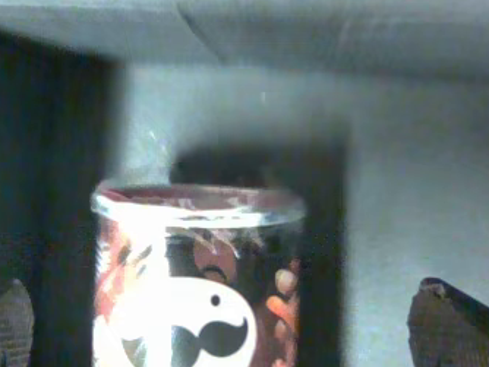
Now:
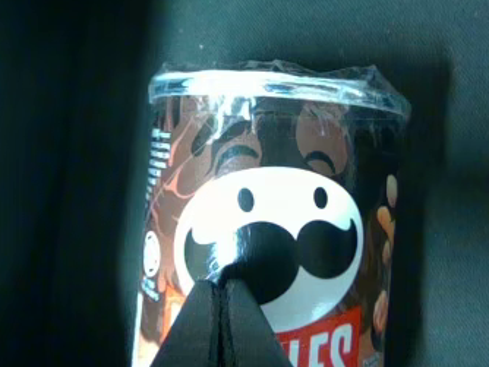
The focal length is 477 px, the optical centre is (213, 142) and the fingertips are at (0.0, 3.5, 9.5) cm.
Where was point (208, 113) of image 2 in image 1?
[126, 237]
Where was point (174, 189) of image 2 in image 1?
[109, 291]
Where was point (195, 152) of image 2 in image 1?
[121, 264]
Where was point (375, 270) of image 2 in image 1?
[267, 346]
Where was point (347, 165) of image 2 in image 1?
[236, 273]
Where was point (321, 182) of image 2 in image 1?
[215, 289]
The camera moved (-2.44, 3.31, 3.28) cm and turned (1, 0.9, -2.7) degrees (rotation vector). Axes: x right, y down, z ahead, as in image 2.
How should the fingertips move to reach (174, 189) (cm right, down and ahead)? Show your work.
Same point in image 1: (109, 291)
Lens distortion: small
With the camera's turn undone = (109, 291) rotated by (-1, -0.9, 2.7) degrees = (93, 295)
Shift in y = 295 - 189 = 106 px
Pixels from centre = 295 - 142 = 153 px
Depth = (focal length * move down - pixels from centre * move ahead) / shift = (477 * 3.31 - 153 * 3.28) / 106 = (1578.87 - 501.84) / 106 = 1077.03 / 106 = 10.2 cm
Right of the camera = (x - centre x) * depth / focal length = (174 - 213) * 10.2 / 477 = -0.8 cm
Down from the camera = (y - centre y) * depth / focal length = (189 - 142) * 10.2 / 477 = 1.0 cm
From the fingertips = (right, down, depth) - fingertips = (-0.8, 1.0, 10.2) - (0.0, 3.5, 9.5) = (-0.8, -2.5, 0.7) cm
Between the fingers? no
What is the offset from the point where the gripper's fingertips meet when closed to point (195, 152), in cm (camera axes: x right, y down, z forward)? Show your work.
Same point in image 1: (121, 264)
Lens distortion: small
With the camera's turn undone = (121, 264) rotated by (-1, -0.9, 2.7) degrees = (107, 269)
Shift in y = 269 - 152 = 117 px
Pixels from centre = 269 - 142 = 127 px
Depth = (focal length * move down - pixels from centre * move ahead) / shift = (477 * 3.31 - 127 * 3.28) / 117 = (1578.87 - 416.56) / 117 = 1162.31 / 117 = 9.9 cm
Right of the camera = (x - centre x) * depth / focal length = (195 - 213) * 9.9 / 477 = -0.4 cm
Down from the camera = (y - centre y) * depth / focal length = (152 - 142) * 9.9 / 477 = 0.2 cm
From the fingertips = (right, down, depth) - fingertips = (-0.4, 0.2, 9.9) - (0.0, 3.5, 9.5) = (-0.4, -3.3, 0.4) cm
Between the fingers? no
